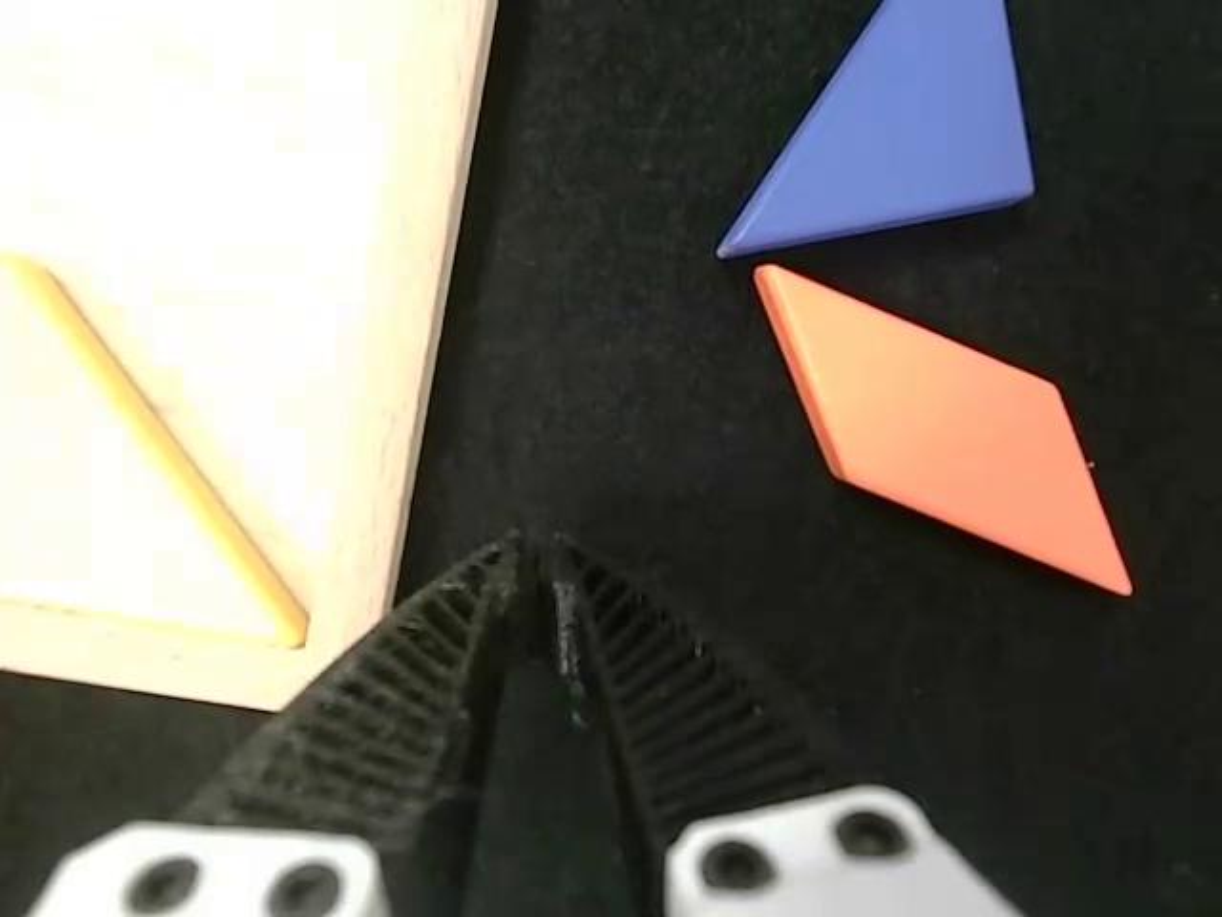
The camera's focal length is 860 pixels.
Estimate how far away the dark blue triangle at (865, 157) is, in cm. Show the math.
True size ≈ 2.7 cm
Endpoints: (847, 53), (879, 230)
Size in pixels = √((879 - 847)² + (230 - 53)²) = 180 px
Depth = focal length · true size / size in pixels = 860 · 2.7 / 180 = 12.9 cm
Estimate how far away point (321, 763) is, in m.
0.089
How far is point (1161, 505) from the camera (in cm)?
14.5
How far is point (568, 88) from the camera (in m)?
0.137
